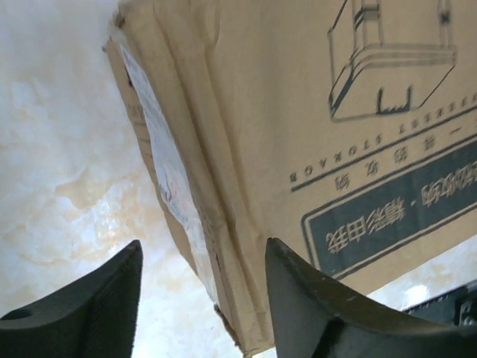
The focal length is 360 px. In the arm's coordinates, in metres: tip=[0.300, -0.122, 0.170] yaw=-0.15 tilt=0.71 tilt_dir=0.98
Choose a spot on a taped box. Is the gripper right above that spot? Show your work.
Taped box: pixel (341, 118)
Spot straight below the gripper: (139, 181)
Gap right in the picture ≈ 0.077 m
Gap up in the picture ≈ 0.052 m
Picture right, in the arm's axes = (cos(yaw), sin(yaw)) = (cos(-0.15), sin(-0.15)) = (0.989, -0.149)
Picture up, in the arm's axes = (-sin(yaw), cos(yaw)) = (0.149, 0.989)
Move = gap right · picture right + gap up · picture up = 0.077 · (0.989, -0.149) + 0.052 · (0.149, 0.989) = (0.084, 0.040) m
New position = tip + move = (0.300, -0.122) + (0.084, 0.040) = (0.384, -0.082) m
Distance to move = √(0.084² + 0.040²) = 0.093 m
Lined up (within 0.02 m)? 0.093 ≥ 0.02, so no
